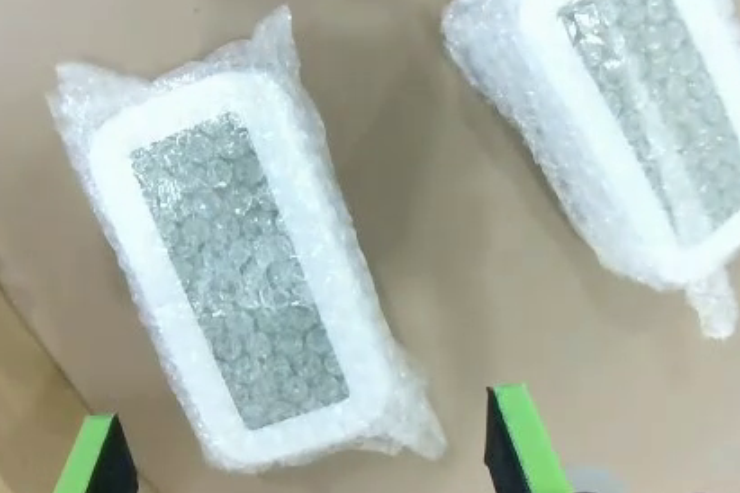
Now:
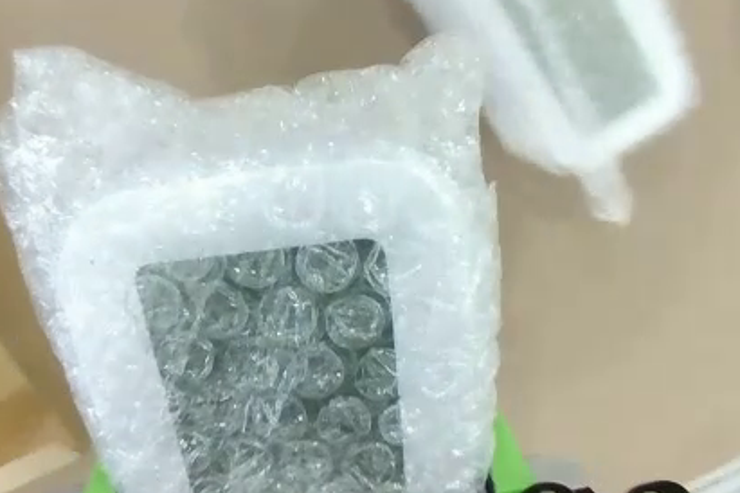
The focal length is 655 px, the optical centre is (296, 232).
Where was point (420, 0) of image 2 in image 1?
[518, 109]
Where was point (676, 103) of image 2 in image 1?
out of view
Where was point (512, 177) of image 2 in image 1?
[592, 291]
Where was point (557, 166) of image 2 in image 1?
[662, 283]
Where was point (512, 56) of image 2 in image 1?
[622, 171]
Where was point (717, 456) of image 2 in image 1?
out of view
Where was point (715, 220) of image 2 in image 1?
out of view
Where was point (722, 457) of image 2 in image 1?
out of view
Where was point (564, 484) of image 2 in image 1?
on the gripper
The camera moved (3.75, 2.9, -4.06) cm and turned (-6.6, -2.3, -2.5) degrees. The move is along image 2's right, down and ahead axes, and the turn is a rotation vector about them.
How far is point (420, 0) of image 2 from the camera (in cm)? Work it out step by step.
Same point in image 1: (518, 109)
Lens distortion: too large to triangulate
Depth: about 24.3 cm
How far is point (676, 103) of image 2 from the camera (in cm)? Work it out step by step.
Same point in image 1: out of view, so can't triangulate
Depth: about 24.3 cm
